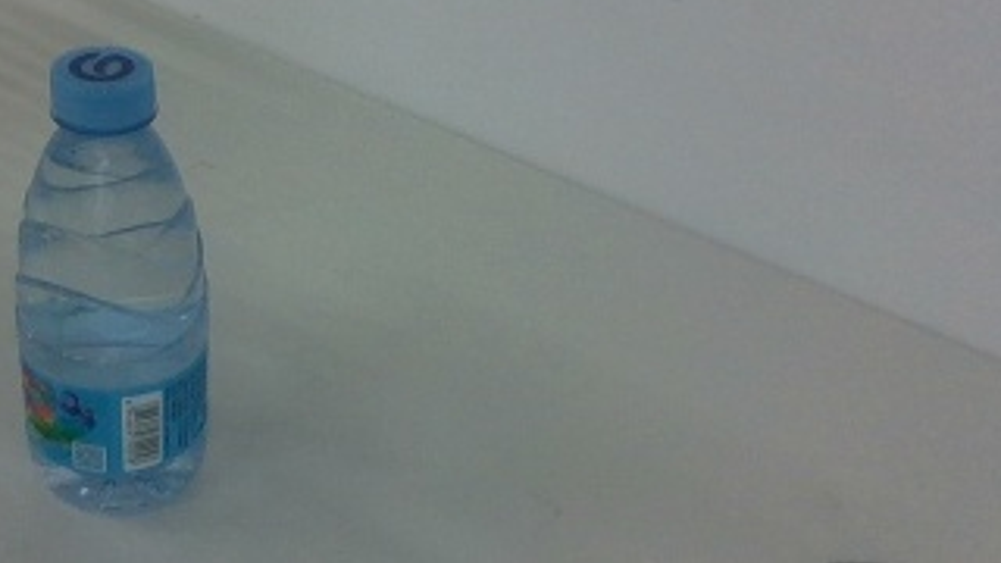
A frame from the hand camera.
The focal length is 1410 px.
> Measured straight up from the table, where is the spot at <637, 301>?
0.0 inches
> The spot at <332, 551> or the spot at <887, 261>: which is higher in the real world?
the spot at <887, 261>
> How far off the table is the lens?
14.3 inches
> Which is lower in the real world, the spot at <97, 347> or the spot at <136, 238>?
the spot at <97, 347>
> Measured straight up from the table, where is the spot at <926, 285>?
0.9 inches
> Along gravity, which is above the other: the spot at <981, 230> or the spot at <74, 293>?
the spot at <74, 293>
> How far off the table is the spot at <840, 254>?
0.8 inches
